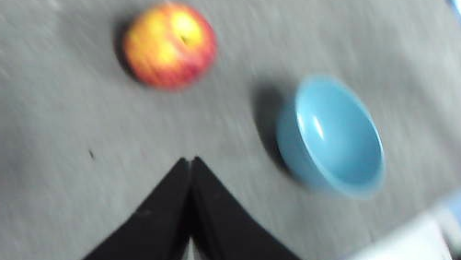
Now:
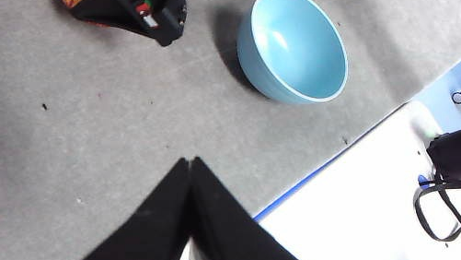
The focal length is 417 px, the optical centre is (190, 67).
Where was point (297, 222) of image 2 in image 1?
out of view
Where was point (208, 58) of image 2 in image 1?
[247, 134]
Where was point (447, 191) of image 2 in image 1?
out of view
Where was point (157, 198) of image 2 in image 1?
on the gripper
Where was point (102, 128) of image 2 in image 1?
[140, 185]
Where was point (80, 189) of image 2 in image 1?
hidden
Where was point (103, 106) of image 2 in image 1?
[144, 163]
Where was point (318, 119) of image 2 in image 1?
[348, 214]
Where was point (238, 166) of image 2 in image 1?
hidden
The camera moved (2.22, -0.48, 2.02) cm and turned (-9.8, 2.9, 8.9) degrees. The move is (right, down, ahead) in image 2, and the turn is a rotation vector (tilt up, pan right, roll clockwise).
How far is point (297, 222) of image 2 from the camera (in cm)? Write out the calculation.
Match in image 1: out of view, so can't triangulate
Estimated depth ≈ 39.0 cm
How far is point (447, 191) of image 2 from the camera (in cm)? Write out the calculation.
Match in image 1: out of view, so can't triangulate
Estimated depth ≈ 52.9 cm
